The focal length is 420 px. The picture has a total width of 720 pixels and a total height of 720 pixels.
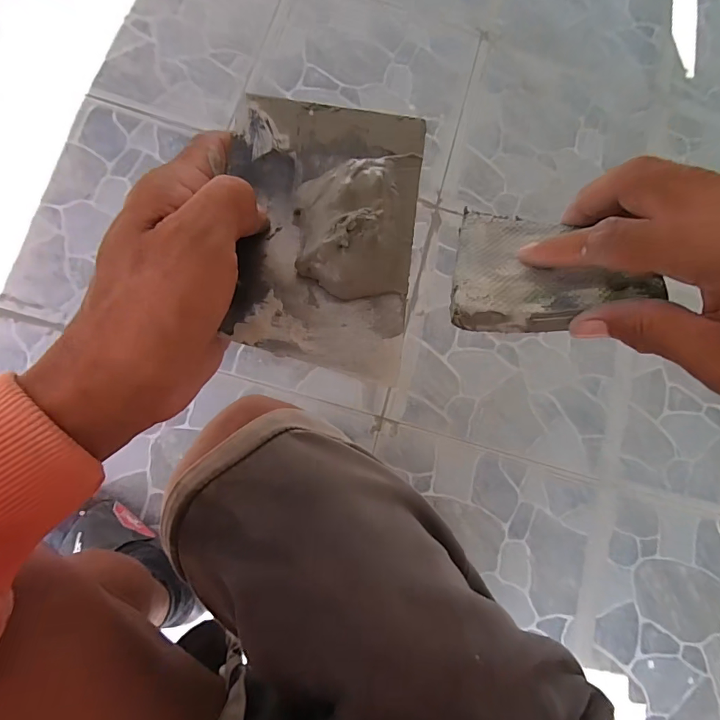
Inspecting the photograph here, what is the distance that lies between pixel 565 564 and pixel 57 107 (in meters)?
1.191

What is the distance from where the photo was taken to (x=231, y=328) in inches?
7.26

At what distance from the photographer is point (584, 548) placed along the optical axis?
2.228 ft

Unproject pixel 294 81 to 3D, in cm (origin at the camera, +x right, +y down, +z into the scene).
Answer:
(-12.0, -51.6, 77.0)

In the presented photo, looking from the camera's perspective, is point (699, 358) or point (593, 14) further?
point (593, 14)

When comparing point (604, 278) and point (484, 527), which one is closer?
point (604, 278)

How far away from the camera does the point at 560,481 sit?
2.281 ft

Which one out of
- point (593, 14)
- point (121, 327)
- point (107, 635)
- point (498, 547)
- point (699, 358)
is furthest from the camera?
point (593, 14)

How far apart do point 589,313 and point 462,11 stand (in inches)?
36.36

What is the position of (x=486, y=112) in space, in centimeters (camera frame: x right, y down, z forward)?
(24.3, -47.4, 79.9)

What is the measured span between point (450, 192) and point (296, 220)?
647 mm

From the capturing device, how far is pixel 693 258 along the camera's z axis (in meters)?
0.154

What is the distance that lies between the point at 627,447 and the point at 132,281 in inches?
31.67

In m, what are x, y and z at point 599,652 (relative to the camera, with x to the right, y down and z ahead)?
(0.375, 0.458, 0.651)

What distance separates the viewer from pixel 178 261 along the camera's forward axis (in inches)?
5.59

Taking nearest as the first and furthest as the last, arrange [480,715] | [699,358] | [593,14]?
[699,358] → [480,715] → [593,14]

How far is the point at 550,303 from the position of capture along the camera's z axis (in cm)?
20.5

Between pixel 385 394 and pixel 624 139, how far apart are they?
0.687 m

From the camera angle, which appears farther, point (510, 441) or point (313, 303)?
point (510, 441)

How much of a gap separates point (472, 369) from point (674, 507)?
41.2cm

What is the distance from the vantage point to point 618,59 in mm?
833

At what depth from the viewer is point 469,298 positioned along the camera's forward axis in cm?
21.0

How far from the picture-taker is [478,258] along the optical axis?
228mm
